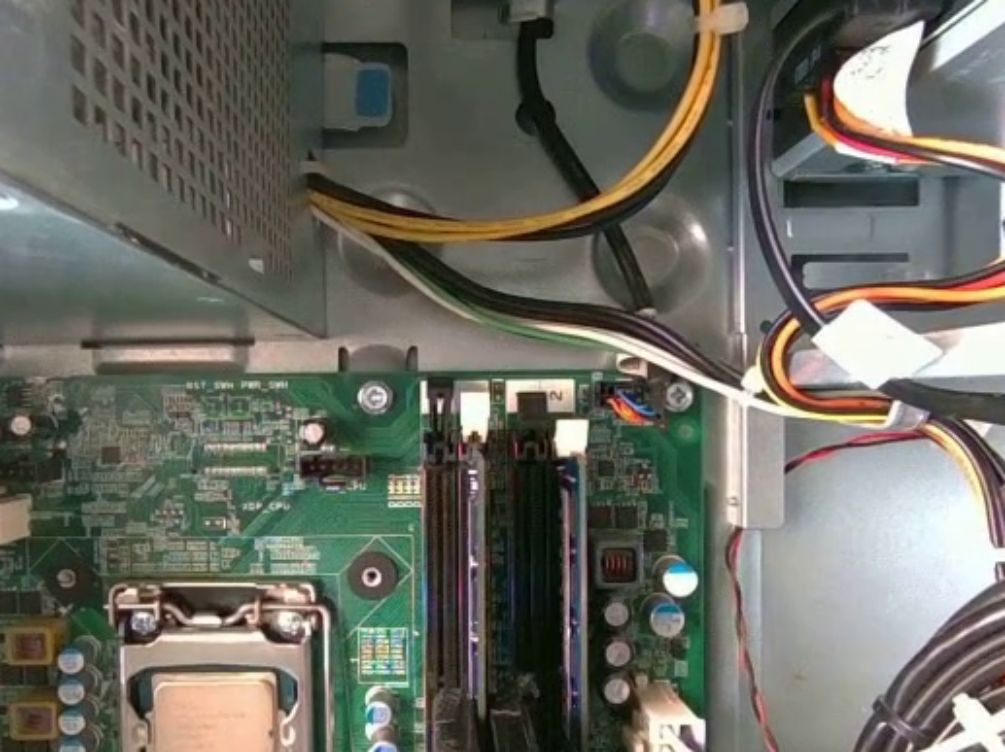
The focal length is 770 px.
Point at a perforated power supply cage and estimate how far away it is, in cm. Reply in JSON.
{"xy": [105, 102], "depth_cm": 6.9}
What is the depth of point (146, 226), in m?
0.08
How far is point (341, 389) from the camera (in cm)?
18.7
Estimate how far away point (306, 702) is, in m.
0.18
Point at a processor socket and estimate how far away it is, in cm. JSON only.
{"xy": [212, 723], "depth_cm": 18.2}
